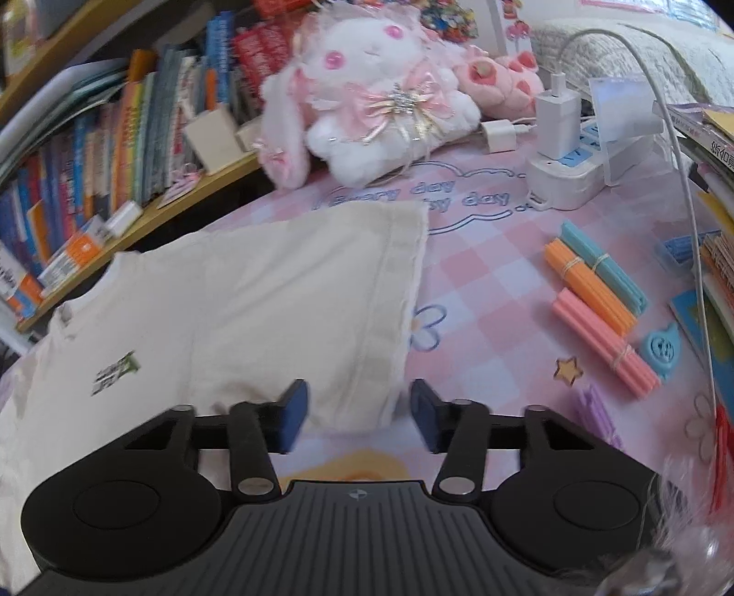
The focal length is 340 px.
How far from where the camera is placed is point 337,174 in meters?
0.286

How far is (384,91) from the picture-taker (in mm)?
243

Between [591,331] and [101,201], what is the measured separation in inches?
23.02

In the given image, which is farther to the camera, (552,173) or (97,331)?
(97,331)

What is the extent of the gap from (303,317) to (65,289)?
17.59 inches

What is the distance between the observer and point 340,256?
0.818ft

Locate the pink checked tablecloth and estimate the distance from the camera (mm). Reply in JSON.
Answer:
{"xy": [482, 284], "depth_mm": 194}

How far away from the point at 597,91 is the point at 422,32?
16.2 cm

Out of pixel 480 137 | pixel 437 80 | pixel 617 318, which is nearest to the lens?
pixel 617 318

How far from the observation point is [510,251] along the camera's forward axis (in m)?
0.202

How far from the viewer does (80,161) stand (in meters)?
0.327

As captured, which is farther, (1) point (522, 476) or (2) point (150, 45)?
(2) point (150, 45)

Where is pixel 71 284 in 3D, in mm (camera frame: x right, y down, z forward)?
(-432, -32, 389)

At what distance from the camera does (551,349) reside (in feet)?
0.507

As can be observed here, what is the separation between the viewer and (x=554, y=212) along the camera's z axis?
208mm

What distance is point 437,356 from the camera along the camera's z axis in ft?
0.577

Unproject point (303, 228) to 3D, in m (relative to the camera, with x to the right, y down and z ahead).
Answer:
(-0.045, -0.067, 0.291)

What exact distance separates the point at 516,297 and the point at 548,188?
0.300 feet
